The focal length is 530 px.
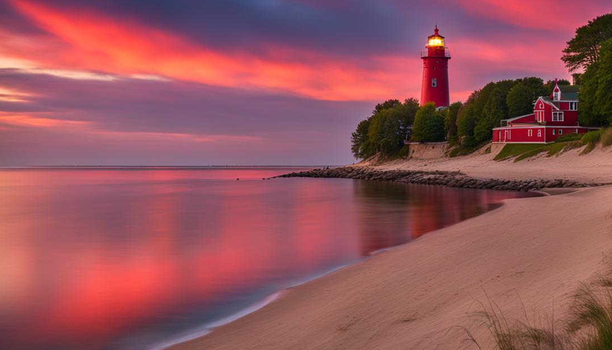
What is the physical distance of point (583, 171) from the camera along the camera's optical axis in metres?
44.1

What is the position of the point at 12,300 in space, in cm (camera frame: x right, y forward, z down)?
(-676, 1209, 288)

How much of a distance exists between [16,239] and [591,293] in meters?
23.3

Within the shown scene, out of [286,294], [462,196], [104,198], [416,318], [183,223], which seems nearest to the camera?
[416,318]

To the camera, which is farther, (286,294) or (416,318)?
(286,294)

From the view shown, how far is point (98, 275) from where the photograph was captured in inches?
582

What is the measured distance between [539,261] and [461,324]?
4456 millimetres

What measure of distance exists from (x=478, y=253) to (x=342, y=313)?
503 cm

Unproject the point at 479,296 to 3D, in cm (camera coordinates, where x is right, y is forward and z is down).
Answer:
(268, 816, 186)

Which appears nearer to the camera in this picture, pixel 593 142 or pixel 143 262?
pixel 143 262

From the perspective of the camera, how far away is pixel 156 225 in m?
28.0

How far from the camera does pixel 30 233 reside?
2577cm

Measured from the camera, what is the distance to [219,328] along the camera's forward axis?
30.7ft

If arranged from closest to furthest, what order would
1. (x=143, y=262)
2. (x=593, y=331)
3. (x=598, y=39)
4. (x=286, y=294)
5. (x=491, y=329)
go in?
(x=593, y=331)
(x=491, y=329)
(x=286, y=294)
(x=143, y=262)
(x=598, y=39)

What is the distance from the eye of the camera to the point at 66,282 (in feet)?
46.4

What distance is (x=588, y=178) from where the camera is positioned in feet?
129

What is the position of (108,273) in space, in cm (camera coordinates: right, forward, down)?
(-566, 1511, 283)

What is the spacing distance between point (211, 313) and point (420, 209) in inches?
896

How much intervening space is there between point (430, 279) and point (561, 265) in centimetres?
228

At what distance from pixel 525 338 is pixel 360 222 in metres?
21.2

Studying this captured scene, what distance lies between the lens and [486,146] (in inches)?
3140

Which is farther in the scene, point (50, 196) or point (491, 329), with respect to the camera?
point (50, 196)

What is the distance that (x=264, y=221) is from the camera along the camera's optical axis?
96.8ft
